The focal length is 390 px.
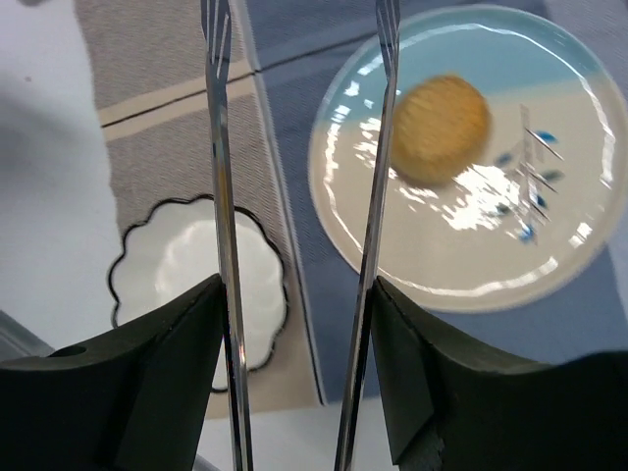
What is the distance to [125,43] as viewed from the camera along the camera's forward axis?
0.33 metres

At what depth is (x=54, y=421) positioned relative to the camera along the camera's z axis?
0.180 ft

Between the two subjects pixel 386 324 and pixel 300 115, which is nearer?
pixel 386 324

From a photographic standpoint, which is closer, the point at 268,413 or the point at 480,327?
the point at 480,327

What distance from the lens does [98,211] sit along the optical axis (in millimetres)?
340

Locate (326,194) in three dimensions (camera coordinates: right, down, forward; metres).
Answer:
(0.009, -0.034, 0.285)

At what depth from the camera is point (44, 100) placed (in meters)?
0.35

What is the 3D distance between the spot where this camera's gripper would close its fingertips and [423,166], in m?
0.13

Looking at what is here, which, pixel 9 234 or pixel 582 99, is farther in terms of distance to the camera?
pixel 9 234

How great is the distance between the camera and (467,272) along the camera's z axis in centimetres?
26.4

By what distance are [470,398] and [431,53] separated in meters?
0.27

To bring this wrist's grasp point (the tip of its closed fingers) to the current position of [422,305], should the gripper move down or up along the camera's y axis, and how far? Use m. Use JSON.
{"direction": "down", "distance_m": 0.028}

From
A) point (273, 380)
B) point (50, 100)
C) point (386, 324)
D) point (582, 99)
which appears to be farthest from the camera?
point (50, 100)

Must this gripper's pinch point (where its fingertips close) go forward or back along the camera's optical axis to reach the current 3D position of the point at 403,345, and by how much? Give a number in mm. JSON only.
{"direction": "back", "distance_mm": 55}

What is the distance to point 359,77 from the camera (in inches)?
11.07

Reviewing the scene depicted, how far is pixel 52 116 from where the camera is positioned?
0.35 m

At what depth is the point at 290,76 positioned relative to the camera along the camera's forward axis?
298 mm

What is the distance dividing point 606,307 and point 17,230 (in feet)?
1.61

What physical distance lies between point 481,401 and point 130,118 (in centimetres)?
35.6

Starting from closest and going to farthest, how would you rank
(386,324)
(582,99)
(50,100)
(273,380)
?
1. (386,324)
2. (582,99)
3. (273,380)
4. (50,100)

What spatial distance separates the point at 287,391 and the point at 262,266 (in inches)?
3.91

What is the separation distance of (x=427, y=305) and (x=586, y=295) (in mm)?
103

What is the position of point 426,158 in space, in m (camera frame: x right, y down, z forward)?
(0.068, -0.050, 0.233)

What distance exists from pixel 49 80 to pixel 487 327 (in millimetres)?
431

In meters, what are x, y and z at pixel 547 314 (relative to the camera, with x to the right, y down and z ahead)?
(0.156, 0.049, 0.256)

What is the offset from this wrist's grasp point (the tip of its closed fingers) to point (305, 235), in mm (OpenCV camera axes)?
(0, -21, 147)

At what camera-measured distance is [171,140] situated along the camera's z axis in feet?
1.05
